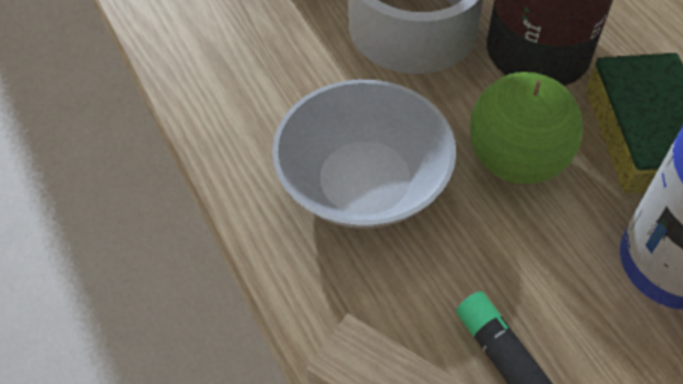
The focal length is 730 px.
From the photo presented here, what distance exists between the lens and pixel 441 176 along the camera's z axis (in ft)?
1.36

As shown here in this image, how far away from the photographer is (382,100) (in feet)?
1.48

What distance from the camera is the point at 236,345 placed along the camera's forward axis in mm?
1105

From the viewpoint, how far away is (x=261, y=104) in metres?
0.48

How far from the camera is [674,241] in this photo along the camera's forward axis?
13.80 inches

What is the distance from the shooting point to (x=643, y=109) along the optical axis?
1.412 feet

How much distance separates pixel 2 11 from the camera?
1.51m
